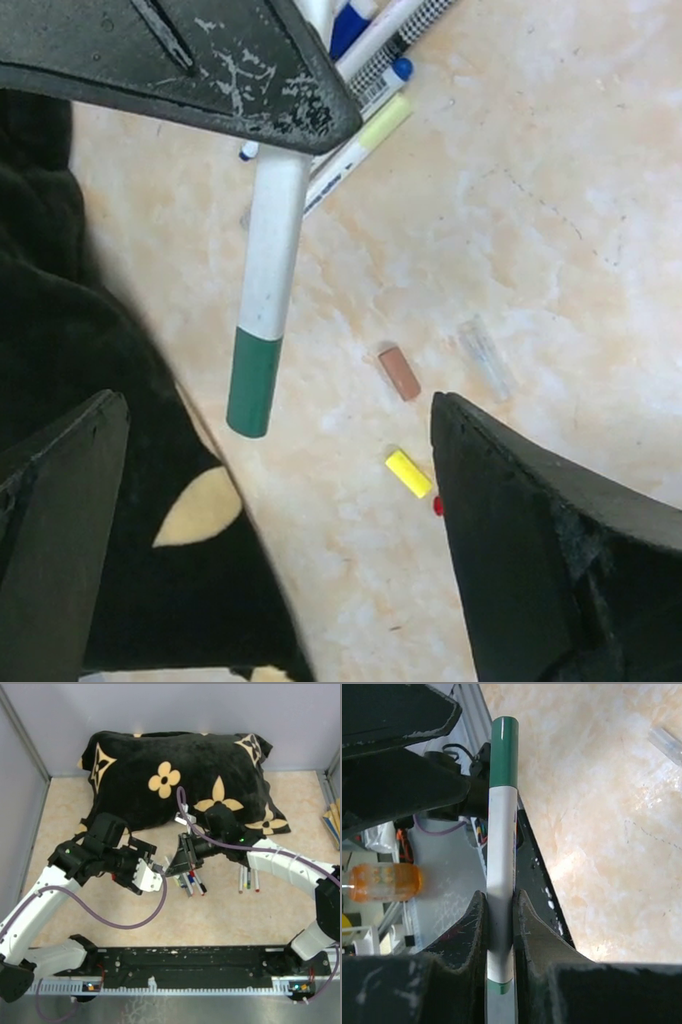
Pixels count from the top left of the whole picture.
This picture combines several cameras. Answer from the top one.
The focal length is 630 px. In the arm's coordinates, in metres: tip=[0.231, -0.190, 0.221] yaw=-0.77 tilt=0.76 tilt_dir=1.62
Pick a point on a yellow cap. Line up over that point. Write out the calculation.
Yellow cap: pixel (407, 474)
Spot straight below the gripper: (524, 243)
Offset right in the picture ≈ -0.045 m
Offset up in the picture ≈ -0.144 m
Picture right, in the arm's axes = (cos(yaw), sin(yaw)) = (cos(-0.77), sin(-0.77)) = (0.718, -0.696)
Picture up, in the arm's axes = (-sin(yaw), cos(yaw)) = (0.696, 0.718)
Move = offset right · picture right + offset up · picture up = -0.045 · (0.718, -0.696) + (-0.144) · (0.696, 0.718) = (-0.133, -0.072) m
Goal = tip + move = (0.231, -0.190) + (-0.133, -0.072) = (0.098, -0.262) m
Length of the move = √((-0.133)² + (-0.072)²) = 0.151 m
Lined up already (within 0.02 m)? 0.151 ≥ 0.02, so no
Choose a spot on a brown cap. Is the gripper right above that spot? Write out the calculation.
Brown cap: pixel (398, 373)
Spot straight below the gripper: (524, 243)
Offset right in the picture ≈ -0.056 m
Offset up in the picture ≈ -0.081 m
Picture right, in the arm's axes = (cos(yaw), sin(yaw)) = (cos(-0.77), sin(-0.77)) = (0.718, -0.696)
Picture up, in the arm's axes = (-sin(yaw), cos(yaw)) = (0.696, 0.718)
Move = offset right · picture right + offset up · picture up = -0.056 · (0.718, -0.696) + (-0.081) · (0.696, 0.718) = (-0.097, -0.019) m
Goal = tip + move = (0.231, -0.190) + (-0.097, -0.019) = (0.134, -0.209) m
Length of the move = √((-0.097)² + (-0.019)²) = 0.099 m
Lined up (within 0.02 m)? 0.099 ≥ 0.02, so no
